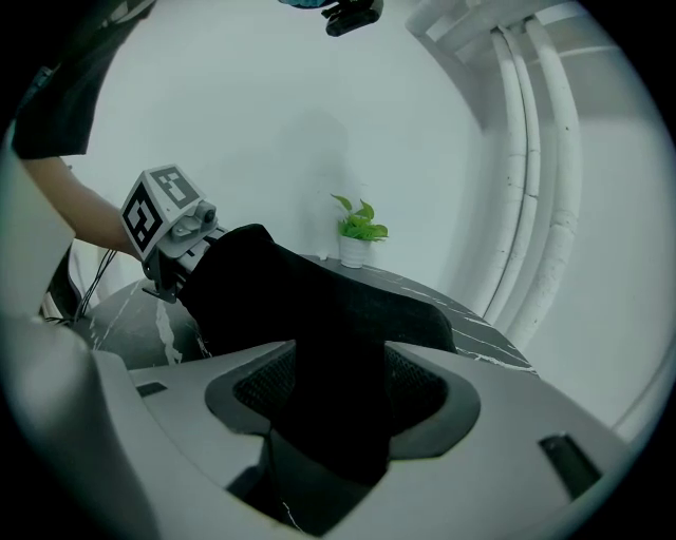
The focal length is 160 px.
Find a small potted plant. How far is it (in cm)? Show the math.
Position in the image: (357, 231)
Edges: (339, 232), (384, 226)
Span in the image = √((384 - 339)² + (232 - 226)²) = 45 px
True span ≈ 15.0 cm
Distance = focal length × true span / span in the image = 160 × 15.0 / 45 = 53.3 cm
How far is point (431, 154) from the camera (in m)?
0.487
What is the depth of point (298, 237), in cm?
56.4
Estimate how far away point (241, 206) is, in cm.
48.9
